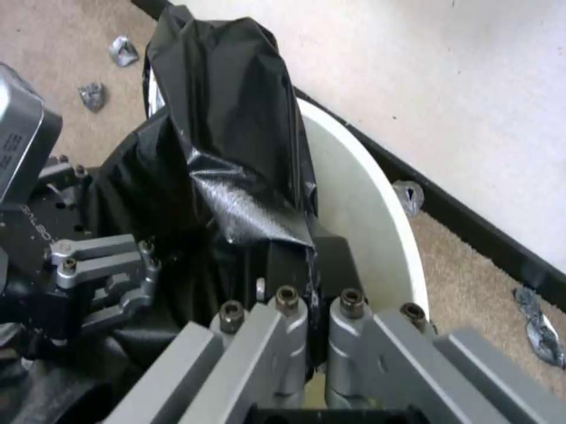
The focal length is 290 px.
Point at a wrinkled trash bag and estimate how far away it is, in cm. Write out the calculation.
Position in the image: (122, 50)
Endpoints: (112, 58), (132, 45)
Apparent size = √((132 - 112)² + (58 - 45)²) = 24 px
Actual size ≈ 4.9 cm
Depth = focal length · actual size / apparent size = 290 · 4.9 / 24 = 59.2 cm
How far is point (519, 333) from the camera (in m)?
0.483
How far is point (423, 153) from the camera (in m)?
0.483
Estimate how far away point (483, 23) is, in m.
0.314
